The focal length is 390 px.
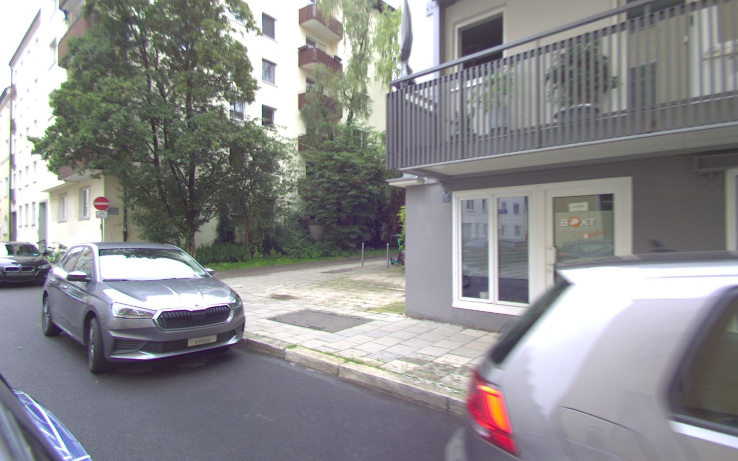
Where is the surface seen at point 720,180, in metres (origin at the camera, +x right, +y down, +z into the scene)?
(3.72, -0.52, 4.23)

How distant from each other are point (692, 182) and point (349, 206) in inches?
648

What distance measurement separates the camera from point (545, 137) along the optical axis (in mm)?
4012

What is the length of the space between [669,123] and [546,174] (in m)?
2.01

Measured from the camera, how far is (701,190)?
14.2 ft

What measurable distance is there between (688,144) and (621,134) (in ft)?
4.31

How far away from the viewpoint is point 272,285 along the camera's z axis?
1149 cm

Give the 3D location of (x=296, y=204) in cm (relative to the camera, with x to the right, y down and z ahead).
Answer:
(-440, -152, 2370)

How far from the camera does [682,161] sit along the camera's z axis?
14.5ft

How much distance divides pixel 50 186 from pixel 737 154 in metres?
27.3

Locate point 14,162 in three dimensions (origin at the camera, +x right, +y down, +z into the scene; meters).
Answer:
(-29.02, -5.39, 31.44)

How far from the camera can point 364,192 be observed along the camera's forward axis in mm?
20271

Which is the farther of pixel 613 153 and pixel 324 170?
pixel 324 170

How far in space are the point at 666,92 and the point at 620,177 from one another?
1.80 metres

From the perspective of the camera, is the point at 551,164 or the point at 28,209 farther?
the point at 28,209

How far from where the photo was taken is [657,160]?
15.0 feet

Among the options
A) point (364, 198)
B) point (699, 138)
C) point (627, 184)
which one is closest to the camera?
point (699, 138)

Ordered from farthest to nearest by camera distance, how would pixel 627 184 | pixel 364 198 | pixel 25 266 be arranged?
pixel 364 198
pixel 25 266
pixel 627 184

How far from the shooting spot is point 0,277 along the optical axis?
459 inches

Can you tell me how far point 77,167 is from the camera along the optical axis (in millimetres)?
14743

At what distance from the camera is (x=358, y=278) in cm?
1267

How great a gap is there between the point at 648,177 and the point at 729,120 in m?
1.59

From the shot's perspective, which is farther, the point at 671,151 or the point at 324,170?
the point at 324,170
